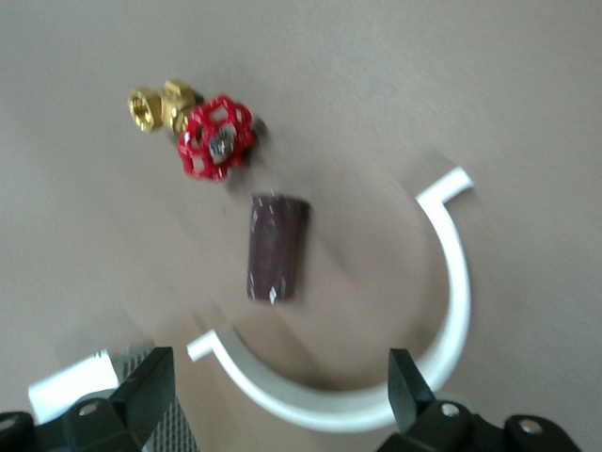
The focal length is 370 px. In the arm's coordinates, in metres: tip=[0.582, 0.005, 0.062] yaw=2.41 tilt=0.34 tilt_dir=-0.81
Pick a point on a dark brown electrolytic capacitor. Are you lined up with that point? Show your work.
Dark brown electrolytic capacitor: pixel (278, 217)
Going straight down, the gripper lands at: (324, 322)
Error right in the image ≈ -0.020 m
Error up in the image ≈ 0.067 m
Image right, in the arm's axes = (cos(yaw), sin(yaw)) = (cos(2.41), sin(2.41)) = (-0.744, 0.668)
Image up, in the arm's axes = (-sin(yaw), cos(yaw)) = (-0.668, -0.744)
Move = error right × image right + error up × image up = -0.020 × (-0.744, 0.668) + 0.067 × (-0.668, -0.744) = (-0.030, -0.063) m
New position = tip + move = (0.582, 0.005) + (-0.030, -0.063) = (0.552, -0.058) m
Length of the move = √((-0.030)² + (-0.063)²) = 0.070 m
Lined up (within 0.02 m)? 0.070 ≥ 0.02, so no
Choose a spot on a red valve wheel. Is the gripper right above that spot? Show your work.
Red valve wheel: pixel (218, 134)
Going straight down, the gripper lands at: (324, 322)
Error right in the image ≈ -0.048 m
Error up in the image ≈ 0.113 m
Image right, in the arm's axes = (cos(yaw), sin(yaw)) = (cos(2.41), sin(2.41)) = (-0.744, 0.668)
Image up, in the arm's axes = (-sin(yaw), cos(yaw)) = (-0.668, -0.744)
Move = error right × image right + error up × image up = -0.048 × (-0.744, 0.668) + 0.113 × (-0.668, -0.744) = (-0.040, -0.116) m
New position = tip + move = (0.582, 0.005) + (-0.040, -0.116) = (0.542, -0.111) m
Length of the move = √((-0.040)² + (-0.116)²) = 0.123 m
Lined up (within 0.02 m)? 0.123 ≥ 0.02, so no
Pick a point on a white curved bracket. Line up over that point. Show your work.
White curved bracket: pixel (362, 410)
Going straight down, the gripper lands at: (324, 322)
Error right in the image ≈ 0.027 m
Error up in the image ≈ -0.043 m
Image right, in the arm's axes = (cos(yaw), sin(yaw)) = (cos(2.41), sin(2.41)) = (-0.744, 0.668)
Image up, in the arm's axes = (-sin(yaw), cos(yaw)) = (-0.668, -0.744)
Move = error right × image right + error up × image up = 0.027 × (-0.744, 0.668) + (-0.043) × (-0.668, -0.744) = (0.009, 0.050) m
New position = tip + move = (0.582, 0.005) + (0.009, 0.050) = (0.591, 0.055) m
Length of the move = √(0.009² + 0.050²) = 0.051 m
Already lined up (within 0.02 m)? 0.051 ≥ 0.02, so no
